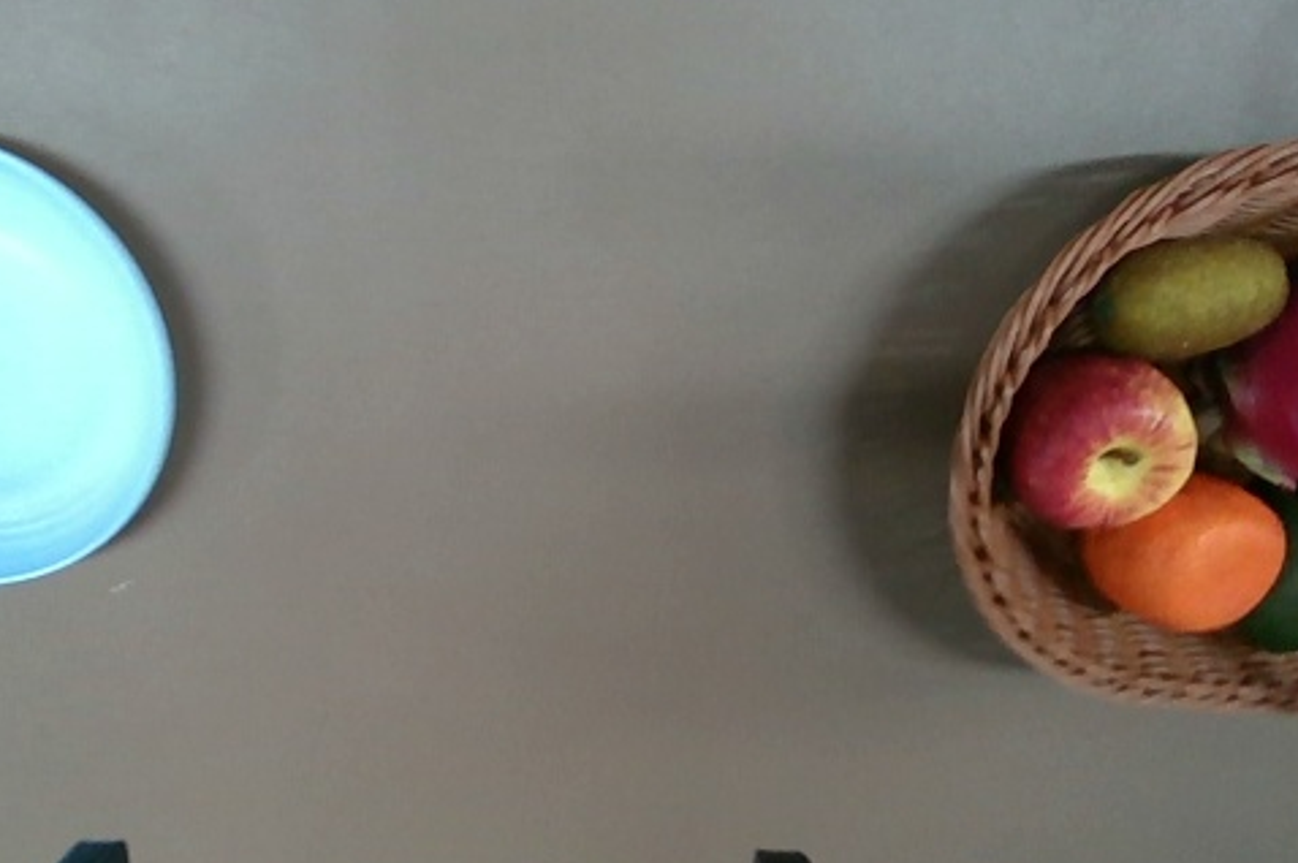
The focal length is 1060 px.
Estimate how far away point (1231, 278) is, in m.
0.40
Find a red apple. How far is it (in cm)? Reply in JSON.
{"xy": [1101, 432], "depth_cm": 41.1}
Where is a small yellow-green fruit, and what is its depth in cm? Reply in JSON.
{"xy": [1179, 299], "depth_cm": 40.5}
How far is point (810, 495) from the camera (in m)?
0.50
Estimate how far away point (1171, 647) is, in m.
0.48
